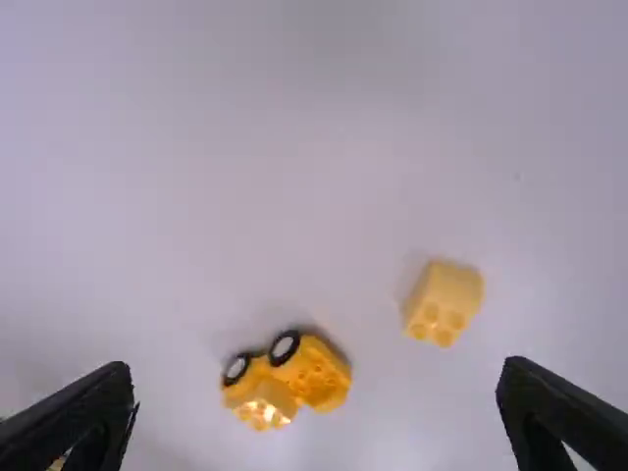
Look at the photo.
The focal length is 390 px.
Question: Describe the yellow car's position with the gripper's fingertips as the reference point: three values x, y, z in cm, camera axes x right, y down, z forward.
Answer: (-3.5, 7.0, 17.9)

